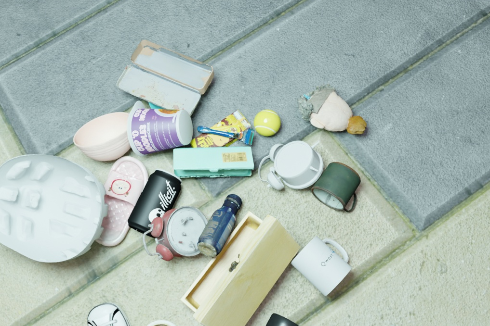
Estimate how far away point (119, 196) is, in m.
1.021
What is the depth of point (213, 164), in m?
0.990
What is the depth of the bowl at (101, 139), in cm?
108.1
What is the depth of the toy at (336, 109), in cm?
106.9
